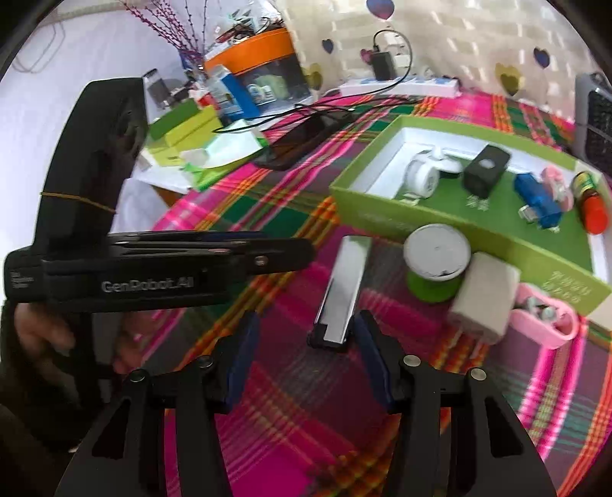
Looking at the silver bar near 342,290, how wide is it?
A. 4.0 cm
B. 1.9 cm
C. 0.9 cm
B. 1.9 cm
From the silver bar near 342,290, how far is the green box lid near 451,225?
A. 7.2 cm
B. 15.6 cm
A. 7.2 cm
For the white block near 484,296 and the black box near 486,169, whose distance to the camera is larger?
A. the black box
B. the white block
A. the black box
Find the depth of the silver bar near 342,290.
A. 13.4 cm
B. 24.3 cm
A. 13.4 cm
